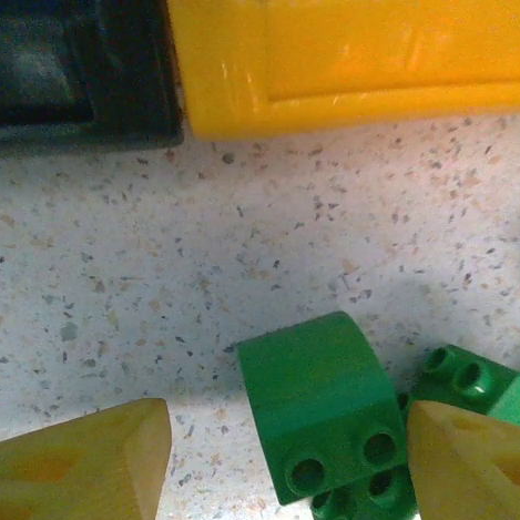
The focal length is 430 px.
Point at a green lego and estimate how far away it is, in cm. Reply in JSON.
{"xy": [319, 388], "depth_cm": 9.9}
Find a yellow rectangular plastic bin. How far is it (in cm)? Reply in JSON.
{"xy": [271, 67], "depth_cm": 7.7}
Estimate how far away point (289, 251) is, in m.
0.120
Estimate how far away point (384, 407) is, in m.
0.095
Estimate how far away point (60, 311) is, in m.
0.113
